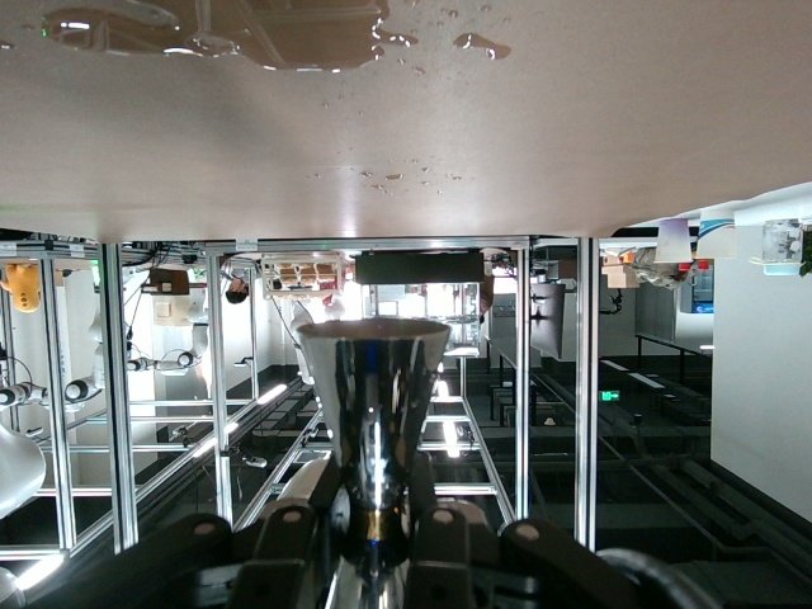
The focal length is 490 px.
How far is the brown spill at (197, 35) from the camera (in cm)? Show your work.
Real size ≈ 14.4 cm
Endpoints: (47, 35), (412, 35)
Size in the image = 412 - 47 = 365 px
Distance from the camera = focal length * real size / size in the image = 490 * 14.4 / 365 = 19.3 cm
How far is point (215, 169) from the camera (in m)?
0.43
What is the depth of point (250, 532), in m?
0.12
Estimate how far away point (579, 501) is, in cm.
118.0
